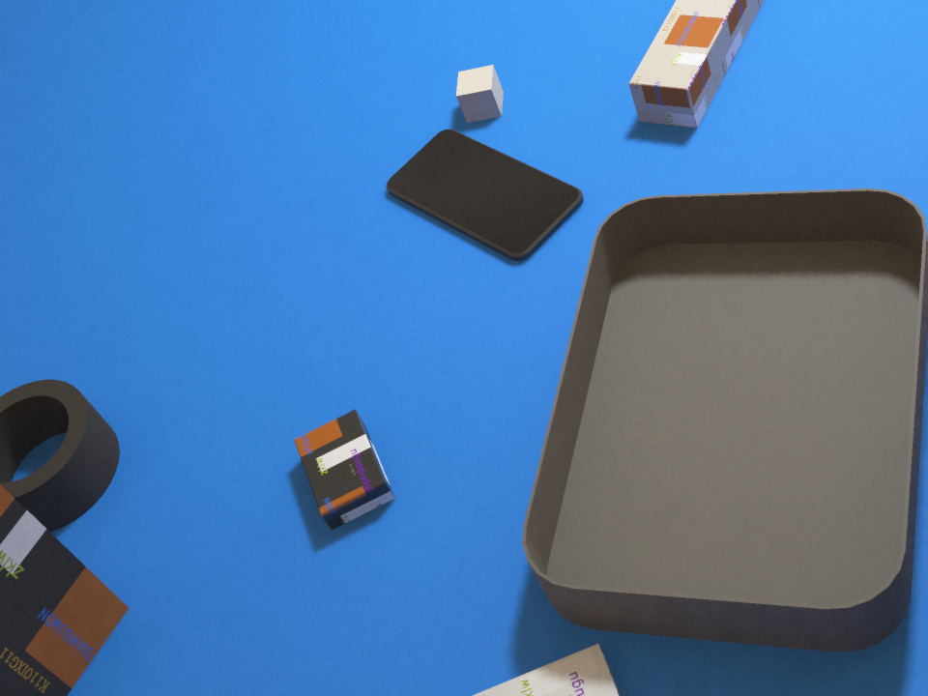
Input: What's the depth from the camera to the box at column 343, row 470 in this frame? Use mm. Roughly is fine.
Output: 919 mm
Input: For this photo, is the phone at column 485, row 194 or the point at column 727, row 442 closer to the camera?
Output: the point at column 727, row 442
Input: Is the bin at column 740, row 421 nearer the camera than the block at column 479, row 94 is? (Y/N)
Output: Y
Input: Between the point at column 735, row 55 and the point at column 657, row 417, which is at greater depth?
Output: the point at column 735, row 55
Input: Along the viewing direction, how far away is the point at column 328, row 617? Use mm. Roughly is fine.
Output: 876 mm
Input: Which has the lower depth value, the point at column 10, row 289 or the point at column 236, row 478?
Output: the point at column 236, row 478
